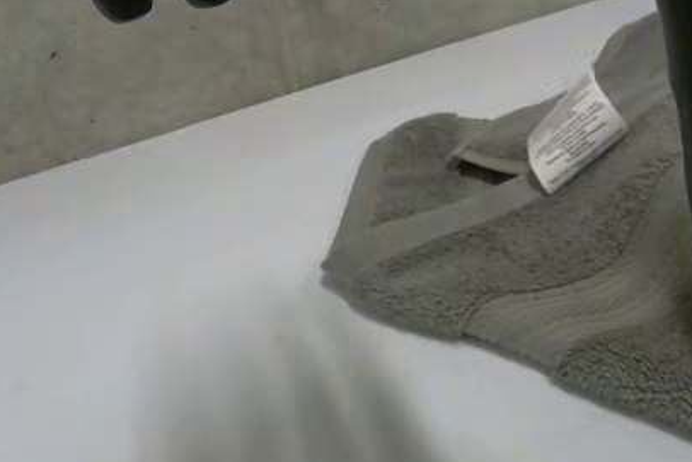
the towel located at (580, 280) camera range (centimetres) = 27.0
length estimate for the small white label located at (583, 125) (centimetres) = 4.5
point-to-point distance the towel located at (580, 280)–the small white label located at (583, 125) (centimetres) = 7.3
